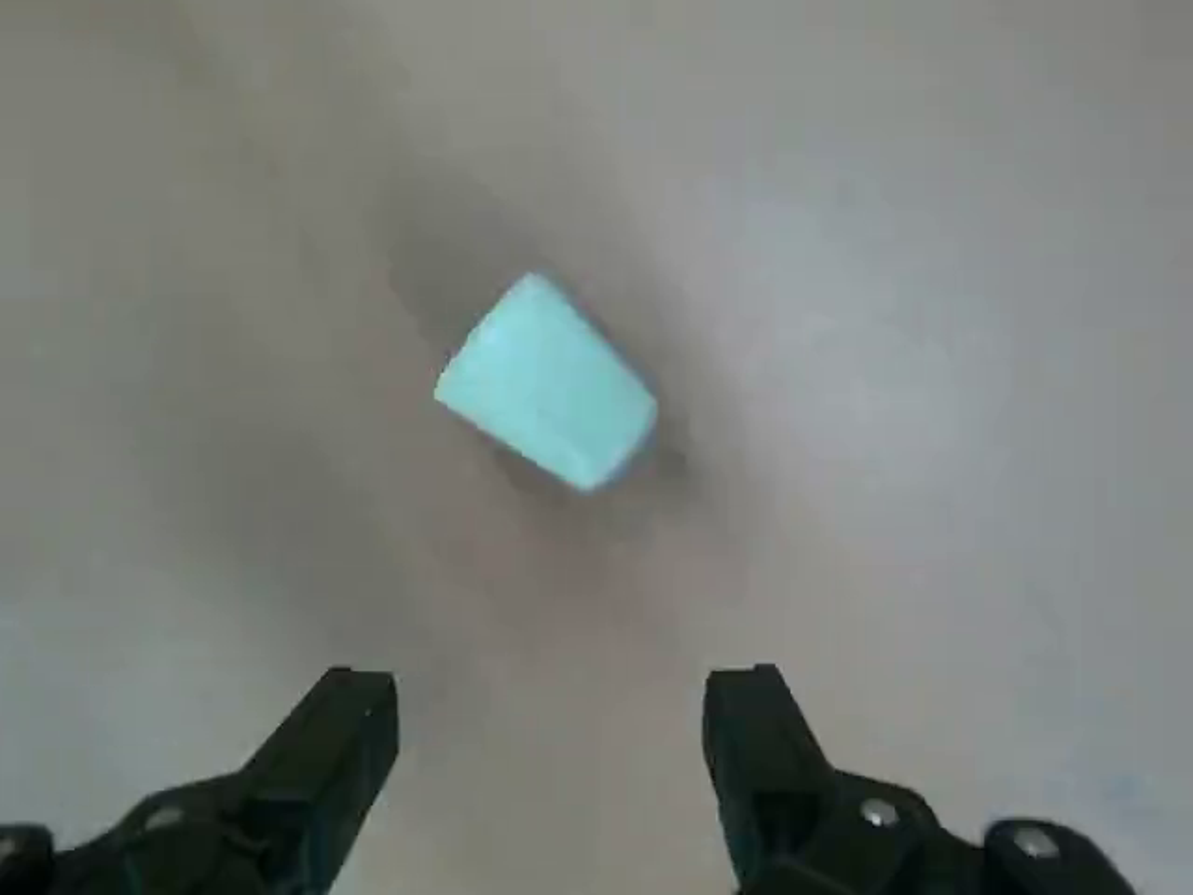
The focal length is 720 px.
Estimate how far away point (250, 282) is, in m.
0.39
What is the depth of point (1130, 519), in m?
0.34
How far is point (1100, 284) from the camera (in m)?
0.32
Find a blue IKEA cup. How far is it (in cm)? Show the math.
Position in the image: (535, 377)
Endpoints: (476, 326), (633, 452)
Apparent size = sqrt((633 - 476)^2 + (452 - 326)^2) = 201 px
Actual size: about 8.6 cm
Depth = focal length * actual size / apparent size = 720 * 8.6 / 201 = 30.8 cm
